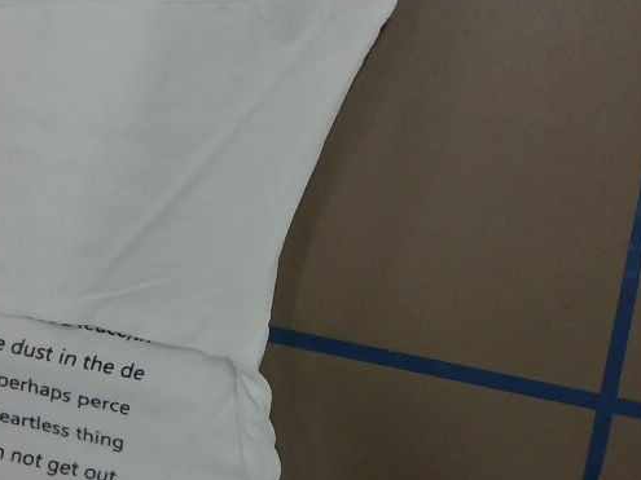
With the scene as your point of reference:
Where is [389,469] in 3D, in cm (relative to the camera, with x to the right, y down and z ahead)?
(4.1, 13.6, 35.5)

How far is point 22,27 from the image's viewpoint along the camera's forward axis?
14.79 inches

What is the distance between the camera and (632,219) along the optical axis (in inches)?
13.76

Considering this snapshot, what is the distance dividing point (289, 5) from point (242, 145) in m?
0.091

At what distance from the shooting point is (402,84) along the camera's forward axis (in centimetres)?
36.1

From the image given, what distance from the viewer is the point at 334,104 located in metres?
0.361

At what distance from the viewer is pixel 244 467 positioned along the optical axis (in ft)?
1.167

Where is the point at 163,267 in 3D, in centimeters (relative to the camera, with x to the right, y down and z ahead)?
(-9.3, 1.6, 36.5)

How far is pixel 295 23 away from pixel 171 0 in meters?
0.077

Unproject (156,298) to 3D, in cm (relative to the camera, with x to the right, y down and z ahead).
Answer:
(-9.8, 3.5, 36.4)

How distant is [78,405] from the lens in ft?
1.189

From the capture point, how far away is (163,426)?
0.360 meters

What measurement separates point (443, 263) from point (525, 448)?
0.394 feet

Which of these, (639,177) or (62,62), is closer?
(639,177)

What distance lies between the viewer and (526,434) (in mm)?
350

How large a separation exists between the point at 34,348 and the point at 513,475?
293mm

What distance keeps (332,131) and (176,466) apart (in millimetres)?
219

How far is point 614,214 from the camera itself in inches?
13.79

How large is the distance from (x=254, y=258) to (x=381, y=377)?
104mm

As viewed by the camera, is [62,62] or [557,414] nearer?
[557,414]
